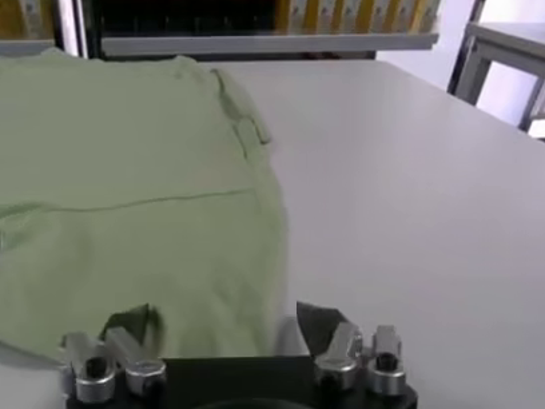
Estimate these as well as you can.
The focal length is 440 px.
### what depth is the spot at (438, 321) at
Depth: 0.251 metres.

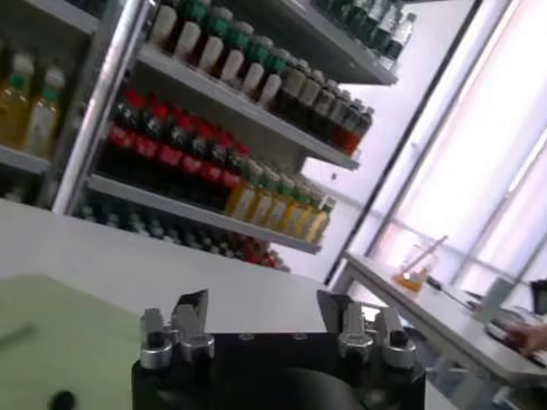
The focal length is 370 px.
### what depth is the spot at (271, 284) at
Depth: 0.643 metres.

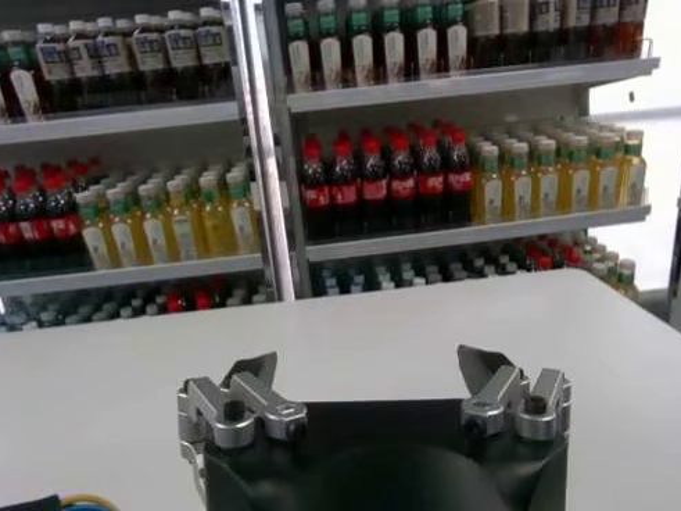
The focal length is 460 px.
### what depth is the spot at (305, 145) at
Depth: 1.171 metres.

